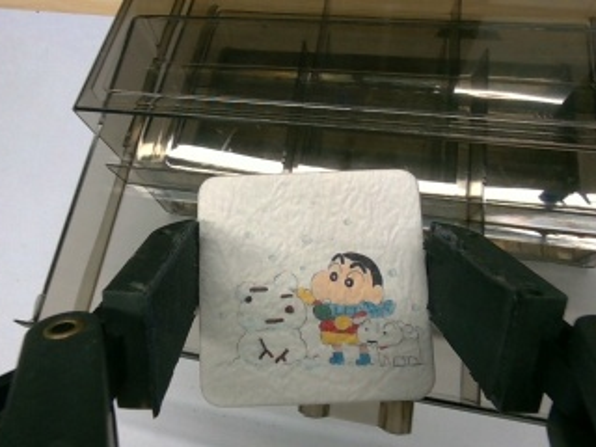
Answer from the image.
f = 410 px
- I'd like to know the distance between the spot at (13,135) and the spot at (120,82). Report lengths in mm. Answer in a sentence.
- As the crow flies, the spot at (13,135) to the spot at (120,82) is 178 millimeters.
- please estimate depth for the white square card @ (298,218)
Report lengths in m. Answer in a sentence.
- Along the camera's viewing axis, the white square card @ (298,218) is 0.092 meters out.
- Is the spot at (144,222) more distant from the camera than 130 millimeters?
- Yes.
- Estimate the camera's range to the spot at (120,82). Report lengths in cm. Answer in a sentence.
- The spot at (120,82) is at a depth of 15.9 centimeters.
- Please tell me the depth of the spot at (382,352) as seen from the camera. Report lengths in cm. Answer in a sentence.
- From the lens, the spot at (382,352) is about 8.9 centimeters away.
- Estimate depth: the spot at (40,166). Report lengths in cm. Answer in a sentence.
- In this image, the depth of the spot at (40,166) is roughly 26.6 centimeters.
